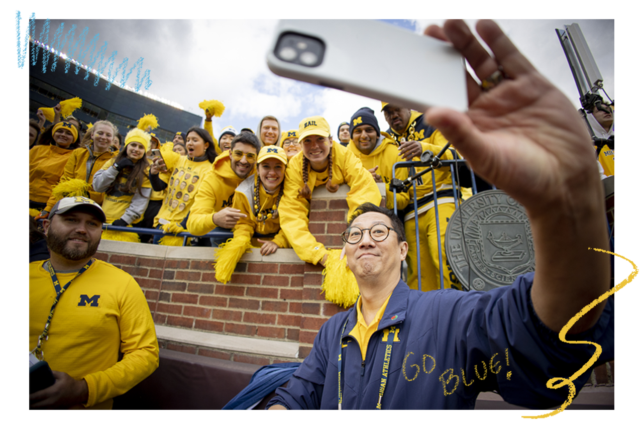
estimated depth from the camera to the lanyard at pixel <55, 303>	1.169 m
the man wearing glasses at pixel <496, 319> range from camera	0.655 m
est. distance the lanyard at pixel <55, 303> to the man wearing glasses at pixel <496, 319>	1.259 m
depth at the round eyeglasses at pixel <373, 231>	1.088 m
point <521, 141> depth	0.497 m
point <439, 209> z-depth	1.500 m
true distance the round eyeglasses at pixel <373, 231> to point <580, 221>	0.600 m
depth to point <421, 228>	1.595 m
